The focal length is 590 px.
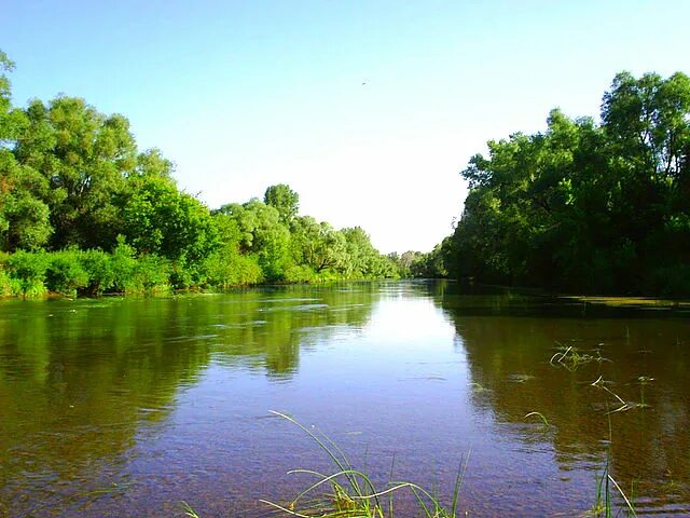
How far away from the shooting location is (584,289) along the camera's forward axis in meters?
42.2

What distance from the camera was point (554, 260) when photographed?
45250 millimetres

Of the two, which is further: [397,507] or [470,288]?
[470,288]

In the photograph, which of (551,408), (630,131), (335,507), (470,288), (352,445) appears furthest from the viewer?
(470,288)

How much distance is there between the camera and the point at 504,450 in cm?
643

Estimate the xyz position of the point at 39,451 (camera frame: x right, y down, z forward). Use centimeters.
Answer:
(-329, 207, 638)

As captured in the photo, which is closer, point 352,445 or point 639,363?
point 352,445

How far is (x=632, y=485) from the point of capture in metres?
5.31

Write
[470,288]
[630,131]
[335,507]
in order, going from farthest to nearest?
1. [470,288]
2. [630,131]
3. [335,507]

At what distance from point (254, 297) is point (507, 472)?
39.2 m

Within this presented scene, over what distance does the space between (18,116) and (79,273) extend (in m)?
12.2

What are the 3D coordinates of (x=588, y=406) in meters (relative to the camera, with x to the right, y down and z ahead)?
(3.46, 2.10, 8.43)

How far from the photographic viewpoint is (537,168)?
189ft

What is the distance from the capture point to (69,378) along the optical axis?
10734mm

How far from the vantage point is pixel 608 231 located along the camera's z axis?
127ft

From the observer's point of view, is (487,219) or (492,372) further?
(487,219)

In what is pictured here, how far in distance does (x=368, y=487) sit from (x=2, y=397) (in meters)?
6.71

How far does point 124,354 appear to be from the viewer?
539 inches

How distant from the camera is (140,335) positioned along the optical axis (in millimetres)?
17844

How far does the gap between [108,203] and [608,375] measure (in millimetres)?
53440

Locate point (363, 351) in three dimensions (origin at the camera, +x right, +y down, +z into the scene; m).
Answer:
(0.47, 2.30, 14.77)

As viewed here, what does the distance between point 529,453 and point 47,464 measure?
4963 mm

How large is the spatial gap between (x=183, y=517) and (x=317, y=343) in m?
11.6
